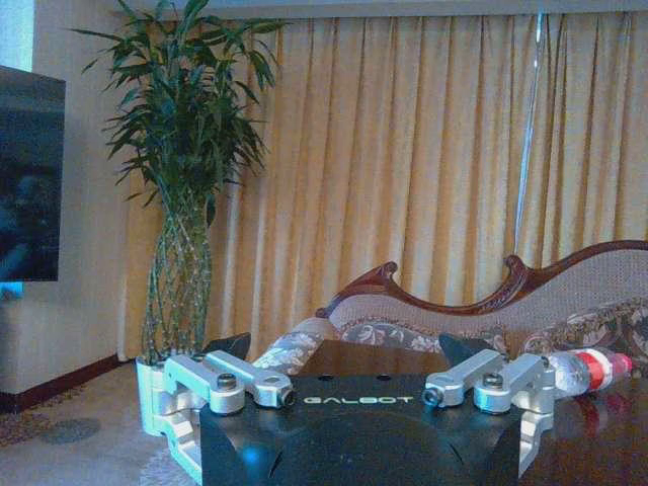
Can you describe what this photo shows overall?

A robot gripper with silver jointed fingers is in the foreground of a furnished room. Behind it are a sofa with a carved wooden frame, a dark shiny table with a plastic bottle lying on it, and long closed curtains. A tall leafy plant and a dark wall-mounted screen are on the left.

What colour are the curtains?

The curtains are a golden beige.

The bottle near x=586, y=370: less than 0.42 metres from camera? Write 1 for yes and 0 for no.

0

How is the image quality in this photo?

Somewhat grainy and soft.

